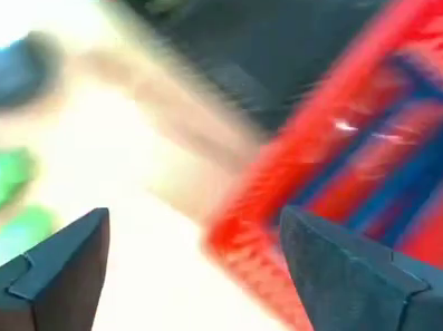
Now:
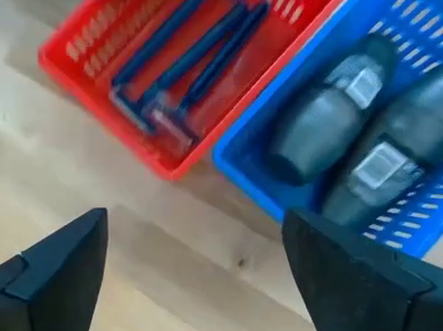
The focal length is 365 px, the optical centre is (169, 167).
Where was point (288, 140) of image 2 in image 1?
out of view
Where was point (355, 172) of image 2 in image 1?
out of view
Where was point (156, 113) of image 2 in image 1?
hidden
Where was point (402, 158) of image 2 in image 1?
out of view
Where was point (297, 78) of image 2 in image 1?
out of view
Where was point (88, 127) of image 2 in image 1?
hidden
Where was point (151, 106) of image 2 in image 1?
hidden
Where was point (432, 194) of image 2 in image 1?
out of view
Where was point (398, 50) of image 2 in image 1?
out of view
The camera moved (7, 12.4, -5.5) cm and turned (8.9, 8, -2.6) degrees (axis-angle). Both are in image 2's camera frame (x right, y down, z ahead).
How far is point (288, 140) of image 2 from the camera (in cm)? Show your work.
In image 1: out of view, so can't triangulate
Depth ≈ 20.3 cm
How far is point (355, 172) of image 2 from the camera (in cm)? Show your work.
In image 1: out of view, so can't triangulate
Depth ≈ 21.3 cm
